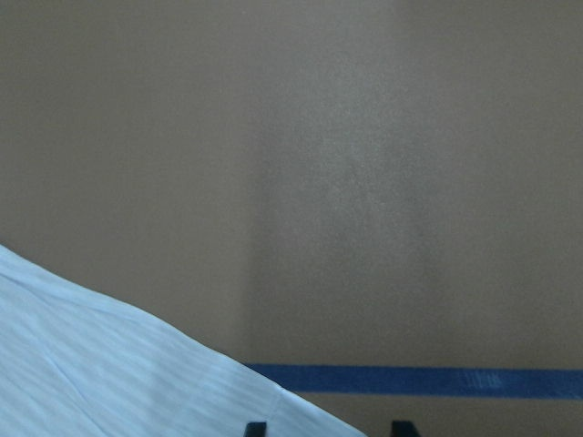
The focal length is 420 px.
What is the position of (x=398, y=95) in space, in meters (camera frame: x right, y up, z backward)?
(0.052, 0.060, -0.207)

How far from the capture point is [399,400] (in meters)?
0.156

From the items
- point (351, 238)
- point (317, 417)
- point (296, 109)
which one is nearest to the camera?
point (317, 417)

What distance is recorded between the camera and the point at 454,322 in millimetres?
164

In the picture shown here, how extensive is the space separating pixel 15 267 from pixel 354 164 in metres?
0.166

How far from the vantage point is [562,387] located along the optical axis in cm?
15.1

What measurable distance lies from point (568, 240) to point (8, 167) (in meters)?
0.268

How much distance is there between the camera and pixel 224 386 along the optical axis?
0.539 ft

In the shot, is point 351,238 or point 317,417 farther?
point 351,238

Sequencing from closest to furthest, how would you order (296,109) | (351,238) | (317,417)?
(317,417) → (351,238) → (296,109)

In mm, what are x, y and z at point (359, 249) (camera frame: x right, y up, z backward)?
(28, -14, -180)

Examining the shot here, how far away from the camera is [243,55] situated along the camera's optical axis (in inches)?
9.04

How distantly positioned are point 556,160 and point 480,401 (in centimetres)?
10.8

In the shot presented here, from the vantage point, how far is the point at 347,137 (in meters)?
0.202

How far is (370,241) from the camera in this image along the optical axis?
181mm

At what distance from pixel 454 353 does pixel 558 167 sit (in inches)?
3.71

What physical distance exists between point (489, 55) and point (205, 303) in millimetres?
182

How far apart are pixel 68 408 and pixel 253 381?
0.249 ft

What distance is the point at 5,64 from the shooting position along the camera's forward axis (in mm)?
251

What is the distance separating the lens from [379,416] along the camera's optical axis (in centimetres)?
15.5

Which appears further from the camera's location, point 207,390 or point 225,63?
point 225,63

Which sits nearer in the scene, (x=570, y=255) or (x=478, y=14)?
(x=570, y=255)

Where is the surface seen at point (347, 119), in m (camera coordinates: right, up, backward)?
(0.027, 0.048, -0.206)
